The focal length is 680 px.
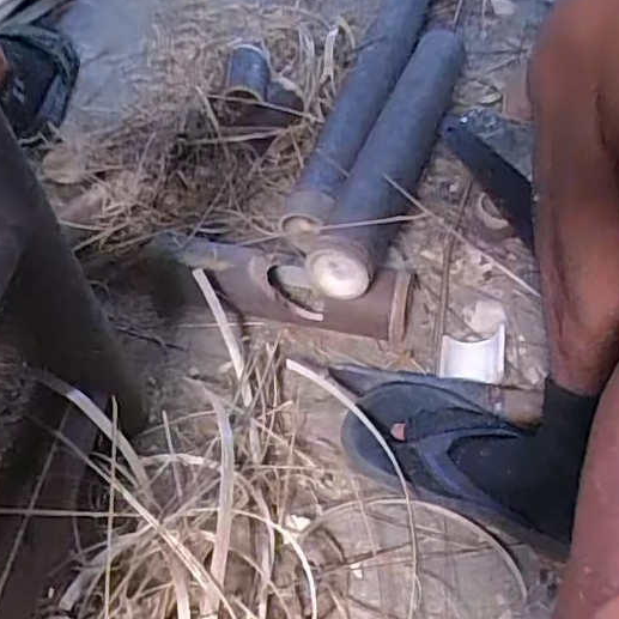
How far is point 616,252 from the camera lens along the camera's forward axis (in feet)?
1.563

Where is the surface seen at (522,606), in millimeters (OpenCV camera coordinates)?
(194, 271, 589)

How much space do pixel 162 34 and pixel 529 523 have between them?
825 mm

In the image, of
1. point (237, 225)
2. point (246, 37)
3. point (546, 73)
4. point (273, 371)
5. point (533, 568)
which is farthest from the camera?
point (246, 37)

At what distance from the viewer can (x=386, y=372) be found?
0.732 meters

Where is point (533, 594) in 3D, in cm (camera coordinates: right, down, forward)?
(20.5, 26.2, 59.3)

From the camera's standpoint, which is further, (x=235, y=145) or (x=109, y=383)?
(x=235, y=145)

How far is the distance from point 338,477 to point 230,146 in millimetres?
426

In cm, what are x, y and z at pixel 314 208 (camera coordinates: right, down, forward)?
(0.6, -11.4, 78.5)

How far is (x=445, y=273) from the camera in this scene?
81.8 centimetres

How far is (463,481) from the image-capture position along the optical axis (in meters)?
0.619

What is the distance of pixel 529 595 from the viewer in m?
0.593

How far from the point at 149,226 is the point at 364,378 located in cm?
31.8

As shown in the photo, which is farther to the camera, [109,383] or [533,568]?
[109,383]

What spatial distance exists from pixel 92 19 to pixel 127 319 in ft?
1.696

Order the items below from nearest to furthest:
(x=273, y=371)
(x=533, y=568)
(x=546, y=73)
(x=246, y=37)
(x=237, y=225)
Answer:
1. (x=546, y=73)
2. (x=533, y=568)
3. (x=273, y=371)
4. (x=237, y=225)
5. (x=246, y=37)

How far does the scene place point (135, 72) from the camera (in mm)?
987

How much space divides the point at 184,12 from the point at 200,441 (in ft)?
2.242

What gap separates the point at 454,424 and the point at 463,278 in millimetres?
215

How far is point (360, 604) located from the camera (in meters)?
0.600

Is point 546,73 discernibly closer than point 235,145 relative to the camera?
Yes

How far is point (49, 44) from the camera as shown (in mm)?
1006

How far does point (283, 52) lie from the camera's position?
923mm
